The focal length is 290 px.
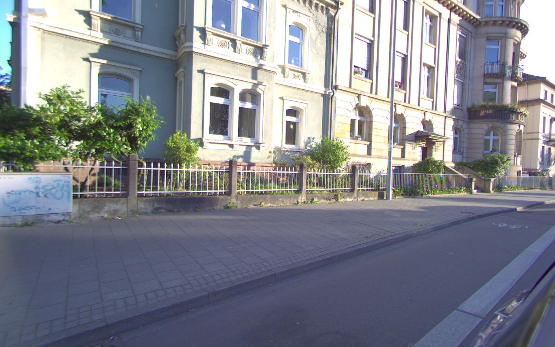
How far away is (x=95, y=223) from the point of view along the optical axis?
229 inches

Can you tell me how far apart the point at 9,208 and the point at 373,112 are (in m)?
16.6

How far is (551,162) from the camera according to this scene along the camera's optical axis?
3730 cm

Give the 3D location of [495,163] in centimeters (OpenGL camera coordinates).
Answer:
(1482, 45, -1920)

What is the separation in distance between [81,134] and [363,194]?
30.9 ft

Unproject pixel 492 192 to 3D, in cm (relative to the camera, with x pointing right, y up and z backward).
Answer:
(1323, -131, -1739)

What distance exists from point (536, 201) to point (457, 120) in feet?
33.5

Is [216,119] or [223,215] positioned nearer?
[223,215]

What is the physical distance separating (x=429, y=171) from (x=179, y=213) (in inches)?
540

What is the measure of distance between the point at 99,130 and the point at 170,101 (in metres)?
4.76

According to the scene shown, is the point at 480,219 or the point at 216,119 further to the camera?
the point at 216,119

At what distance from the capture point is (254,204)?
8.58 meters

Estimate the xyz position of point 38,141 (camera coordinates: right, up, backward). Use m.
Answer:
(-4.54, 0.53, -5.54)

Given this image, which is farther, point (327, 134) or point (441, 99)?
point (441, 99)

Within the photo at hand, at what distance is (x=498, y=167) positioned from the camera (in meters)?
18.9

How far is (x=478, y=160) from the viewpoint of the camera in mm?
19996

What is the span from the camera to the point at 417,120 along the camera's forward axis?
19.8 metres

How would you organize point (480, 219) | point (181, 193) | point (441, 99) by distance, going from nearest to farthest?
1. point (181, 193)
2. point (480, 219)
3. point (441, 99)

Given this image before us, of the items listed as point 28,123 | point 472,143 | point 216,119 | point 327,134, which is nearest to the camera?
point 28,123

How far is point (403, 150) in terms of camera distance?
1925 cm

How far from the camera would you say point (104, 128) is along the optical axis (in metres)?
6.34

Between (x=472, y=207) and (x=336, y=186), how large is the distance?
503 centimetres

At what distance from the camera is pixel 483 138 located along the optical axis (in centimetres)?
2383
